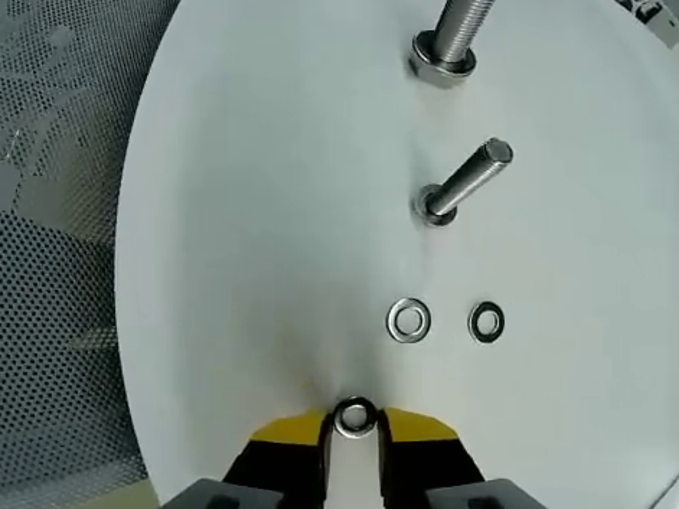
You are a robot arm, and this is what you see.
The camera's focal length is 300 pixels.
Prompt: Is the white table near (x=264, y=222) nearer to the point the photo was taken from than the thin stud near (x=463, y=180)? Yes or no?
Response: no

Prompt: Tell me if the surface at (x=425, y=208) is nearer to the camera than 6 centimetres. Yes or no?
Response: no

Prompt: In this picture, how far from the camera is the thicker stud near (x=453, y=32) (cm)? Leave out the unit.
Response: 11.0

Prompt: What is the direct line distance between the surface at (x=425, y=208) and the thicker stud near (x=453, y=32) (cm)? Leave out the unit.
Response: 9.1

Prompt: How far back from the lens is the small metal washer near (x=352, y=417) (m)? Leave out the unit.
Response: 0.117

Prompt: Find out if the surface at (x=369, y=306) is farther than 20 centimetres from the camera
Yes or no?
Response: no

